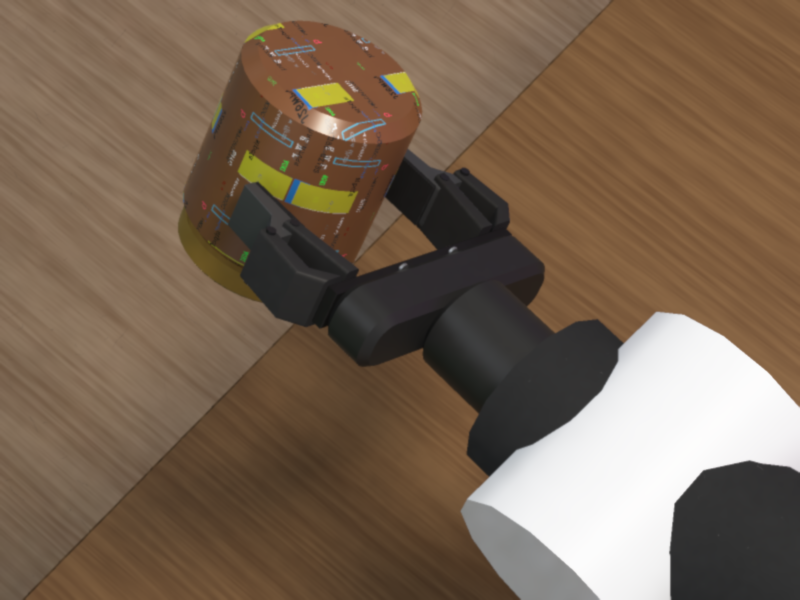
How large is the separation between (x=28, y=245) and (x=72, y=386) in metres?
0.139

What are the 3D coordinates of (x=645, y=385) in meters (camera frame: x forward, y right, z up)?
(1.162, 0.102, -0.036)

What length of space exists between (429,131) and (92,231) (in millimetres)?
299

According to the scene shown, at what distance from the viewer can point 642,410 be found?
1154 mm

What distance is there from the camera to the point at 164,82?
2419 millimetres

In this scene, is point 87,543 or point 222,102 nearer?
point 222,102

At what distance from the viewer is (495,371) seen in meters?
1.204

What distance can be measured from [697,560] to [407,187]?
0.865ft

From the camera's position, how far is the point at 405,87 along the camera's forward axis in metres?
1.268

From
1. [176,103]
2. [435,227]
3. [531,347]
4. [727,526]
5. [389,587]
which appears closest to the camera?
[727,526]

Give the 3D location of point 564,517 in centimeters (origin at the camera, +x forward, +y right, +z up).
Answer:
(113.5, 6.7, -8.9)

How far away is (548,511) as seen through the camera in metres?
1.136

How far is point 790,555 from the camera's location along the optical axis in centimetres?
110.9

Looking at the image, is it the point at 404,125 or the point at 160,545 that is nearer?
the point at 404,125

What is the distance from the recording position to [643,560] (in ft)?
3.716

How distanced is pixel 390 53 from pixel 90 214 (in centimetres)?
29.5

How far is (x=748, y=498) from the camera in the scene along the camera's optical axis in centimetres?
112.9

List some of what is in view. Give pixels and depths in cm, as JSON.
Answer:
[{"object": "jar", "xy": [299, 142], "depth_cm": 122.9}]
